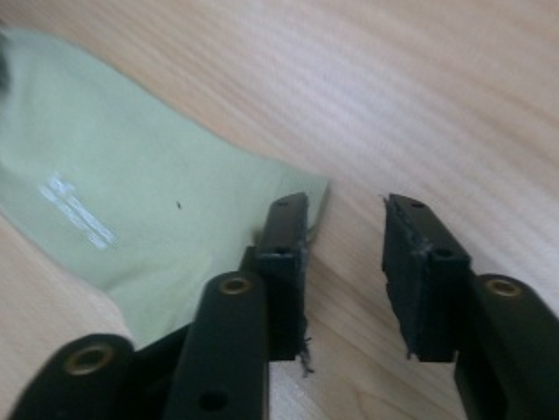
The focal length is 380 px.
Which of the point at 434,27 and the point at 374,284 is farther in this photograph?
the point at 434,27

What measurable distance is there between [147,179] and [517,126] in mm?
152

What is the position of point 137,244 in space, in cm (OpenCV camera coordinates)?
(-5.5, 1.3, 15.3)

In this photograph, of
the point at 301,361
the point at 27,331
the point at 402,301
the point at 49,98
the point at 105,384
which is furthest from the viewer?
the point at 49,98

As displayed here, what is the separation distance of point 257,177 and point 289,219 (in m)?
0.066

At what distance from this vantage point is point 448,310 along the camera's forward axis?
75mm

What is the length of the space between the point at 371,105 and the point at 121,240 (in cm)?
11.5

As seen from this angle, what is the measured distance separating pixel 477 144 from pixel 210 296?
4.96 inches

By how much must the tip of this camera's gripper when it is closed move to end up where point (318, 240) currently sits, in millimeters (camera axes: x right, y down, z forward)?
(-2, 5, 34)

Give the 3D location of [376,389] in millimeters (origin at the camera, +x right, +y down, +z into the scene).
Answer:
(34, 62, 129)

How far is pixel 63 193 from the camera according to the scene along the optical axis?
0.162 m

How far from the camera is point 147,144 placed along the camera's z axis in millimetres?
166

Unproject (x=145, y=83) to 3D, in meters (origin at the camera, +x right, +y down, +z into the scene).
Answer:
(-0.060, -0.057, 0.175)

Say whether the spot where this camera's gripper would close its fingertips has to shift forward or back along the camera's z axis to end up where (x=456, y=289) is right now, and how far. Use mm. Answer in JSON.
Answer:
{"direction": "back", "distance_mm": 38}

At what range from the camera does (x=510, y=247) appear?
13.4 centimetres

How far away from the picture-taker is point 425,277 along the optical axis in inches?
2.94

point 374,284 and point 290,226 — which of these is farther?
point 374,284

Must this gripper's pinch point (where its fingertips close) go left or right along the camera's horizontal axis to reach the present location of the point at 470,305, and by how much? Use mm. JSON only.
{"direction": "right", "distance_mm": 18}

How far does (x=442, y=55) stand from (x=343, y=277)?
104 millimetres

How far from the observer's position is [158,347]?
6.7 cm

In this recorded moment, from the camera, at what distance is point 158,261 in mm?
151

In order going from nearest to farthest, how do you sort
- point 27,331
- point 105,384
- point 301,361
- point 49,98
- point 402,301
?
1. point 105,384
2. point 402,301
3. point 301,361
4. point 27,331
5. point 49,98

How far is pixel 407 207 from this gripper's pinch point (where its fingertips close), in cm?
2.4

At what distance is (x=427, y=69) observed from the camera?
6.18 inches

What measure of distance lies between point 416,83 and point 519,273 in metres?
0.086

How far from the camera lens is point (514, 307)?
62mm
